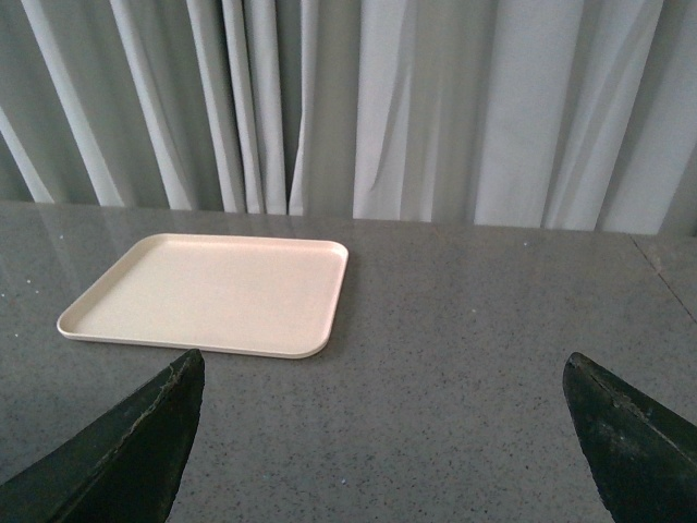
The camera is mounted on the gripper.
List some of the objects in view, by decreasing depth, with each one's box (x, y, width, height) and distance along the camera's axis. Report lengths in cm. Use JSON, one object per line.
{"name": "gray curtain", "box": [0, 0, 697, 234], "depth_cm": 55.6}
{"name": "beige plastic tray", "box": [58, 234, 290, 124], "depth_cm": 53.7}

